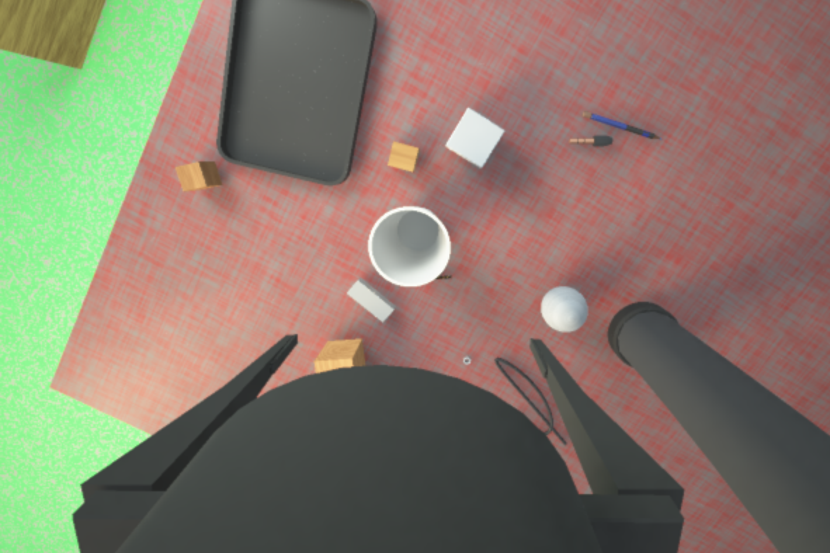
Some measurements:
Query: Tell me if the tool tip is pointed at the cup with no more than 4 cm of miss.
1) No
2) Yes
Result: 1
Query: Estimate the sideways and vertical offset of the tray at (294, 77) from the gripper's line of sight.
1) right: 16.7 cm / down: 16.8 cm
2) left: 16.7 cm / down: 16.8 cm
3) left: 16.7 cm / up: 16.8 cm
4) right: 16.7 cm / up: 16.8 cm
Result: 3
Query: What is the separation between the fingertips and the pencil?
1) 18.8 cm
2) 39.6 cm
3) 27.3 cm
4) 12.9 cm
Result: 2
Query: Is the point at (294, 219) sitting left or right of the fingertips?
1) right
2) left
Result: 2
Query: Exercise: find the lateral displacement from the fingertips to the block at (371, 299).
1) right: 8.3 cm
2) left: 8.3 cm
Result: 2
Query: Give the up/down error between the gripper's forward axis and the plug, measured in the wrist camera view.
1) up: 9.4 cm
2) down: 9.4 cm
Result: 1
